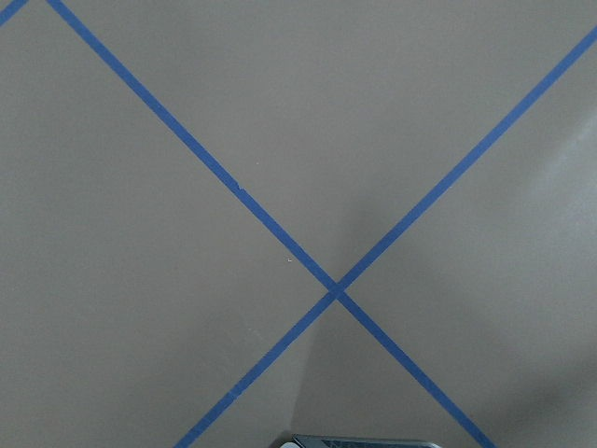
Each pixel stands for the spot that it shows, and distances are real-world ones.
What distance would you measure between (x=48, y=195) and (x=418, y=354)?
377 mm

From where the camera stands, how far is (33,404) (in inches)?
15.65

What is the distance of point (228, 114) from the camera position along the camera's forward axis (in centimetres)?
40.9

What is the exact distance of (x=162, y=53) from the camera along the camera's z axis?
16.06 inches

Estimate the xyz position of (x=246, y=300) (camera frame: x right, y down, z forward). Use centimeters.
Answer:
(-4.9, 7.0, 40.7)

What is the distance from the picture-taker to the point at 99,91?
1.329 feet

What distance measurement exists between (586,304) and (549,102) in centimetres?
20.0

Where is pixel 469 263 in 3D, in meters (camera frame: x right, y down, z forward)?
(0.164, 0.036, 0.415)

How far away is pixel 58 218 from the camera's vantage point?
402mm

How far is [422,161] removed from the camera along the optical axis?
415 millimetres

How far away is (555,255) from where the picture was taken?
1.370ft

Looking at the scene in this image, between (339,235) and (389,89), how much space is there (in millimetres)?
149

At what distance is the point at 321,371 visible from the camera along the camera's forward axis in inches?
16.06

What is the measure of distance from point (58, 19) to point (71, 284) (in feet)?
0.82

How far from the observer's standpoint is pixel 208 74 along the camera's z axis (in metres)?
0.41

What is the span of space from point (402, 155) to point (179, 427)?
33.0 cm

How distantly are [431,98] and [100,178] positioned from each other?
1.058 ft

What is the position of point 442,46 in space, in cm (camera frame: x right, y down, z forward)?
(13.9, -17.3, 41.8)
